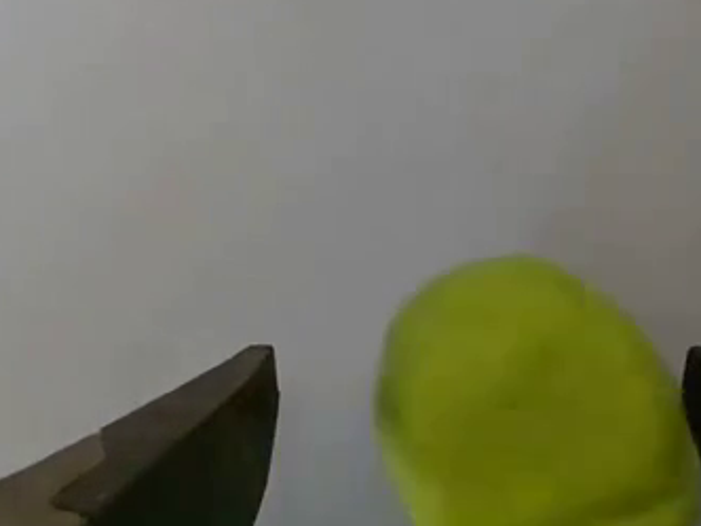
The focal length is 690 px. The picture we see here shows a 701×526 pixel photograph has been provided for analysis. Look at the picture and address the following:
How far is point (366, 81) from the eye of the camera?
16.4 cm

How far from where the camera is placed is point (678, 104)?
0.139 meters

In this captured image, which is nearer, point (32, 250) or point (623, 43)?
point (623, 43)

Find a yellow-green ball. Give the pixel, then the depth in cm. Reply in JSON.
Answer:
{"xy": [533, 438], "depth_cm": 9.4}

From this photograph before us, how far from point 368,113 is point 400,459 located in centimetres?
8.6

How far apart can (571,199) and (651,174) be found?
0.017m

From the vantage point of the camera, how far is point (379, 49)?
16.7cm

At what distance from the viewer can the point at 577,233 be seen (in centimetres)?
13.3

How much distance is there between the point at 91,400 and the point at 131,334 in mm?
15

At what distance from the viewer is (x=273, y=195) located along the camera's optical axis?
157mm

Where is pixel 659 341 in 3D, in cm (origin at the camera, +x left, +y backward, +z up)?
(-5.7, -12.0, -1.4)

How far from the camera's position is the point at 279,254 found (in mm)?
150

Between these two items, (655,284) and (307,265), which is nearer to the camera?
(655,284)

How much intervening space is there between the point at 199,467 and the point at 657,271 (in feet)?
0.298

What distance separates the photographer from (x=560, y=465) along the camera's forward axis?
0.303 ft

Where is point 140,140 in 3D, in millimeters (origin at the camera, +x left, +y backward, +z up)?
(51, -175, 30)

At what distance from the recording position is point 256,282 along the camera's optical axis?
0.149 meters

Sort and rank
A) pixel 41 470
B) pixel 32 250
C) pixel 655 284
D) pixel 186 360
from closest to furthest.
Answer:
pixel 41 470 < pixel 655 284 < pixel 186 360 < pixel 32 250
